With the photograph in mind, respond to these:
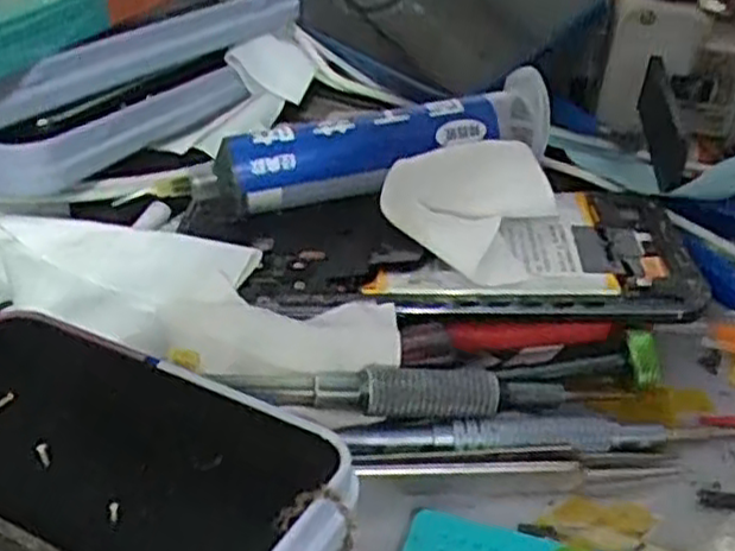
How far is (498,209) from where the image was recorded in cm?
25.8

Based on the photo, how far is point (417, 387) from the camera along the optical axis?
0.677 ft

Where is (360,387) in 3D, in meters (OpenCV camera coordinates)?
(-0.002, 0.027, 0.203)

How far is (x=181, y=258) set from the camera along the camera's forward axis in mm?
243

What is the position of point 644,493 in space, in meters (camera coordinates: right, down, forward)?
(0.068, 0.053, 0.202)

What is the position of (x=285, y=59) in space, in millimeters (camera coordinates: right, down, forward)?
(-34, -90, 345)

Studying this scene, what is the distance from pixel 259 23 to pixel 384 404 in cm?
19.5

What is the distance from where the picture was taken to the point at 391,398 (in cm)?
20.4

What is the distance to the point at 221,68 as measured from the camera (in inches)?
12.98

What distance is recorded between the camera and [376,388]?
0.666 feet

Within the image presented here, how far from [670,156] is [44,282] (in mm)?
243

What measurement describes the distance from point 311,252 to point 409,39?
683mm

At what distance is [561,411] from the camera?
0.215 meters

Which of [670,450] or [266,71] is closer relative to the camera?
[670,450]

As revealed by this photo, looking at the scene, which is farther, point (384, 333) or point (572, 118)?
point (572, 118)

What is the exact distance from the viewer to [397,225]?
0.252 m

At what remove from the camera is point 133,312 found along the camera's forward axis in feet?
0.746

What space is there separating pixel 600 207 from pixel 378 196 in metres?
0.074

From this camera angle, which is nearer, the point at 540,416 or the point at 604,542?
the point at 604,542

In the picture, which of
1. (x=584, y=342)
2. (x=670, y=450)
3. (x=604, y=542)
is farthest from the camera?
(x=584, y=342)

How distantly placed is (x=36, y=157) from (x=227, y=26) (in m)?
0.118

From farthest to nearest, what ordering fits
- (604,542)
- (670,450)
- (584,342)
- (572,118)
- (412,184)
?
(572,118)
(412,184)
(584,342)
(670,450)
(604,542)

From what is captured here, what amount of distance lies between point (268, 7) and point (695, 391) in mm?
224
